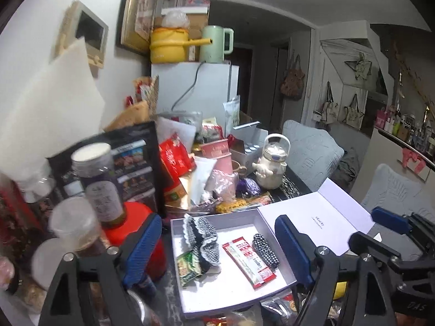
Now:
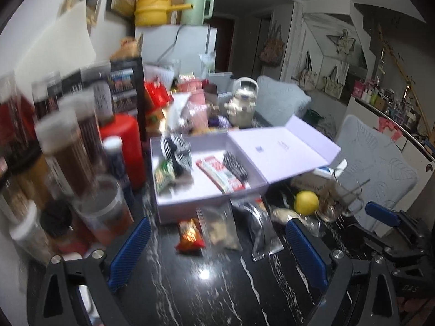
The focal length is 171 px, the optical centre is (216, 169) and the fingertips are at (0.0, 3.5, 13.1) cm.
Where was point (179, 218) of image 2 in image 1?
[206, 317]
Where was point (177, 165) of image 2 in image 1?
[204, 260]
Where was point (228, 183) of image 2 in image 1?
[257, 273]
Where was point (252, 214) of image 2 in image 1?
[281, 316]
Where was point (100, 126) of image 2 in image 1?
[109, 228]
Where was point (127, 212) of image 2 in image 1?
[152, 320]
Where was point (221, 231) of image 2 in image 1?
out of view
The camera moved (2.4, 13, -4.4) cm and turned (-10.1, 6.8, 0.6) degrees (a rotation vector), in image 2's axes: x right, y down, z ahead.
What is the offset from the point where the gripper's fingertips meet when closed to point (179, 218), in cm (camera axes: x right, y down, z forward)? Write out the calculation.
In image 1: (206, 317)
Lens distortion: too large to triangulate
Depth by eye: about 30.7 cm
Right of the camera: about -6.9 cm
Down from the camera: about 9.2 cm
Offset = (right, down, depth) - fingertips = (-6.9, 9.2, 30.7) - (0.0, 3.5, 13.1) = (-6.9, 5.7, 17.6) cm
Between the fingers? no
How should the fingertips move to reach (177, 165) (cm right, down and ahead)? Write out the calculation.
In image 1: (204, 260)
Lens distortion: too large to triangulate
Depth by eye: about 36.2 cm
Right of the camera = (x - centre x) * depth / focal length = (177 - 216) * 36.2 / 171 = -8.3 cm
Down from the camera = (y - centre y) * depth / focal length = (165 - 169) * 36.2 / 171 = -0.8 cm
Offset = (right, down, depth) - fingertips = (-8.3, -0.8, 36.2) - (0.0, 3.5, 13.1) = (-8.3, -4.3, 23.1) cm
Between the fingers? no
